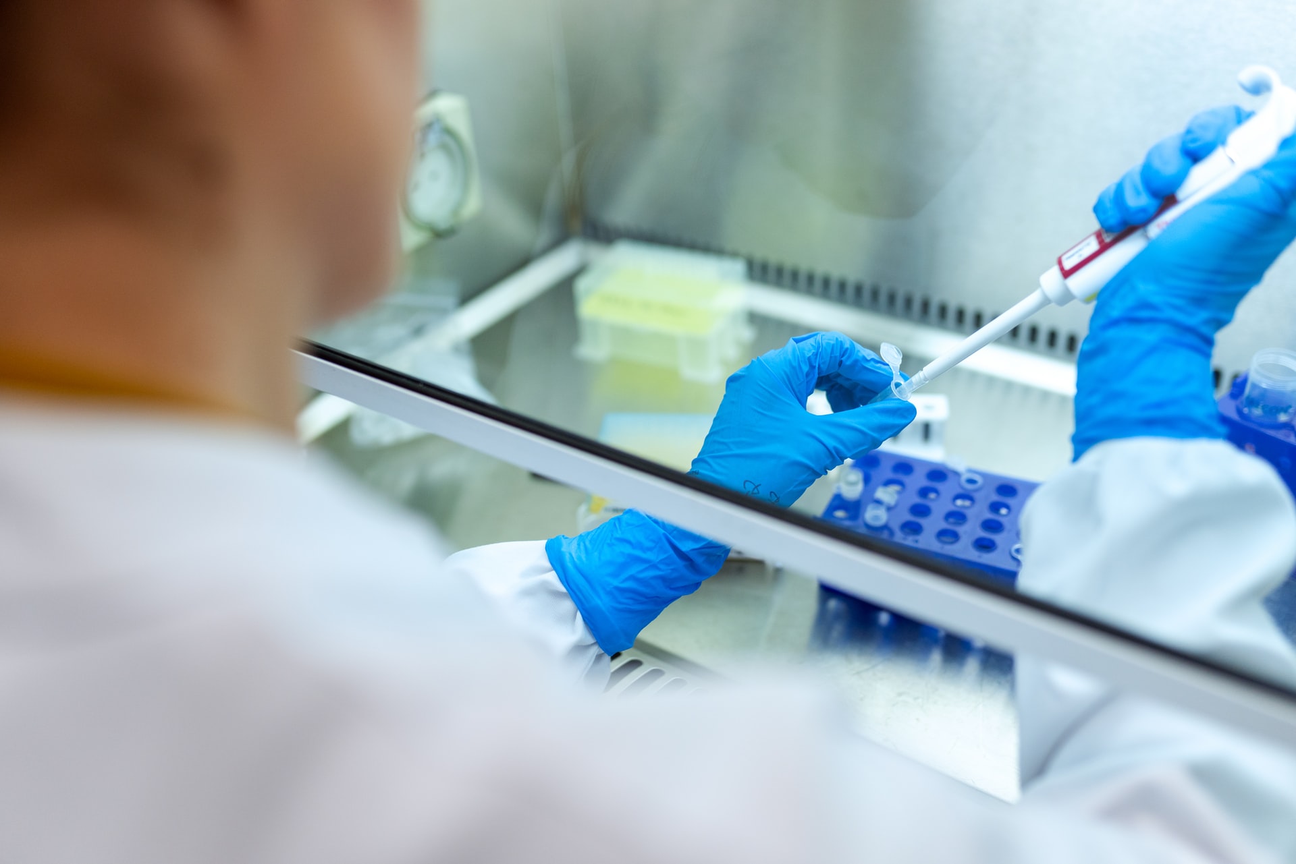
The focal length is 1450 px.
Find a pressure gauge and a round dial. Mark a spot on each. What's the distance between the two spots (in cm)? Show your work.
Pressure gauge: at (441, 171), depth ~ 106.8 cm
Round dial: at (437, 179), depth ~ 106.7 cm
Difference across the image ~ 0.6 cm
Depth difference = 106.8 - 106.7 = 0.1 cm
Total distance = sqrt(difference across the image**2 + depth difference**2) = sqrt(0.6**2 + 0.1**2) = 0.6 cm
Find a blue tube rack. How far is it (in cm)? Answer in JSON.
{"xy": [933, 534], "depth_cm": 71.0}
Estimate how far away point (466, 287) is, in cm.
110.3
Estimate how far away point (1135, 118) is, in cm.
78.8
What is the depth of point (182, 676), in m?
0.411
